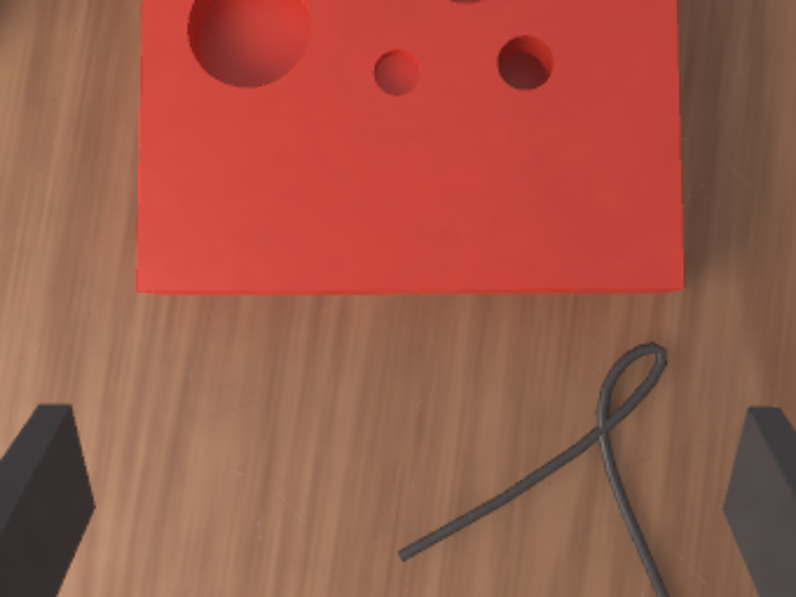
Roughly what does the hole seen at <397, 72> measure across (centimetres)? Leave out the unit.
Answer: 1.7
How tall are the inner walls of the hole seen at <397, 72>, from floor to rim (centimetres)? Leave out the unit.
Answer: 0.6
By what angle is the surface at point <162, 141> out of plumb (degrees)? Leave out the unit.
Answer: 90
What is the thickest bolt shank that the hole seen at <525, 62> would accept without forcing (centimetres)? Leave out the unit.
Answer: 2.0
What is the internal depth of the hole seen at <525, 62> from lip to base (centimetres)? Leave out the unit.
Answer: 2.0
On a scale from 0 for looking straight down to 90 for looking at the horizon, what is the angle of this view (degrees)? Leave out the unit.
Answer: 4
